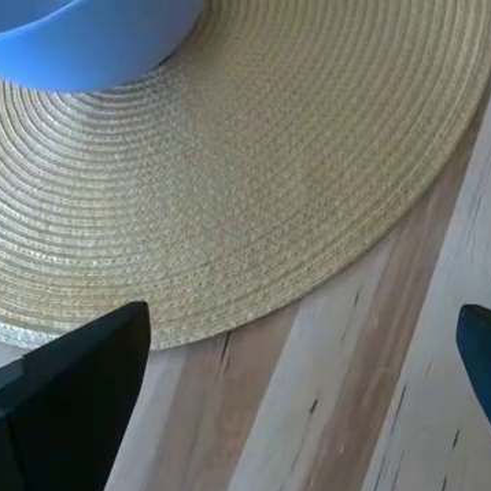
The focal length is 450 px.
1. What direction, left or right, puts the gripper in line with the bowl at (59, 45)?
Left.
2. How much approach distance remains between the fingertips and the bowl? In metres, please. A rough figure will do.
Roughly 0.09 meters.
